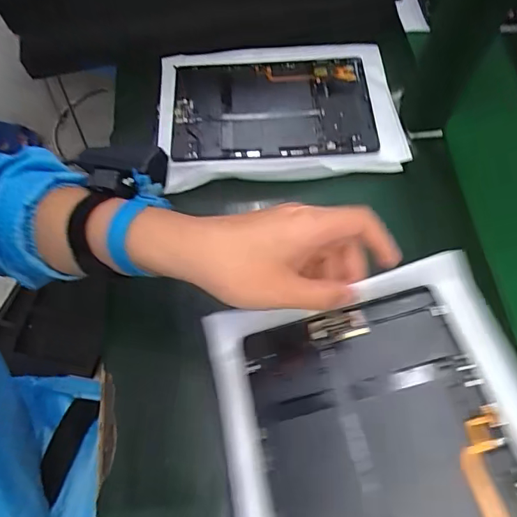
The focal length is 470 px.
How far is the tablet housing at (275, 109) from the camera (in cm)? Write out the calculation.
Endpoints: (172, 116), (371, 106)
True size: about 25.5 cm
Size in pixels = sqrt((371 - 172)^2 + (116 - 106)^2) = 199 px
Depth = focal length * true size / size in pixels = 470 * 25.5 / 199 = 60.2 cm
